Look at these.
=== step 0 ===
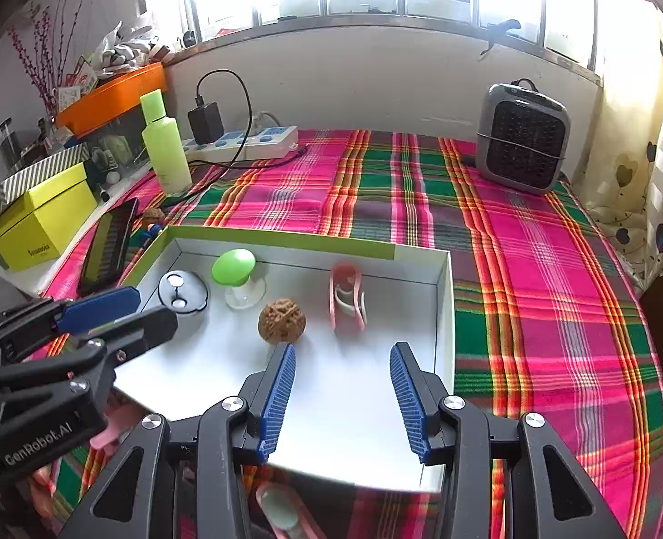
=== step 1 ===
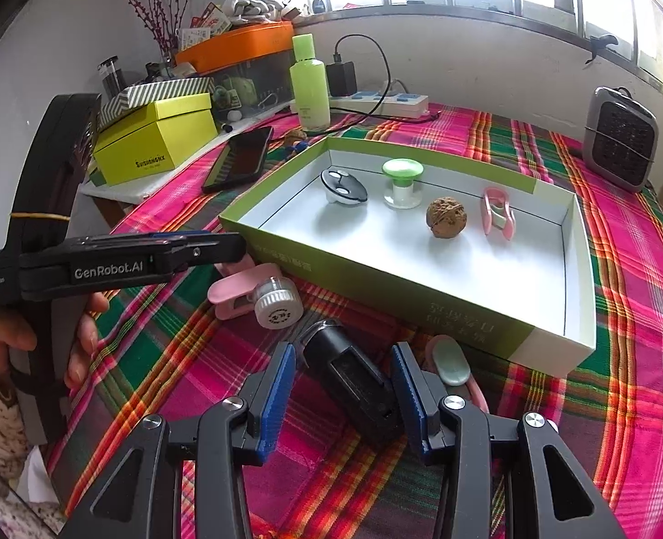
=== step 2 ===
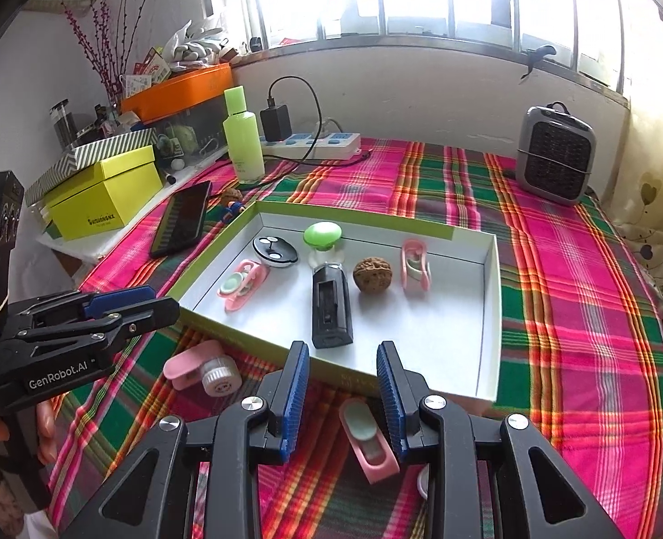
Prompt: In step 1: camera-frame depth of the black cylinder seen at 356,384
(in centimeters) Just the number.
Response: 11.2

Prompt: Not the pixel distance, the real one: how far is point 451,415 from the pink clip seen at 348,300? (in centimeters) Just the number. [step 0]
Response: 11.8

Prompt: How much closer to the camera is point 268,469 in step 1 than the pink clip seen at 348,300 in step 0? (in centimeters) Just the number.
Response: 7.5

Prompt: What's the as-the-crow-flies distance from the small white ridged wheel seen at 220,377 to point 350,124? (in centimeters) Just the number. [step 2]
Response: 58.2

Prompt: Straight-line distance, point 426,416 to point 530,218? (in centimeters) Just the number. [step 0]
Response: 28.9

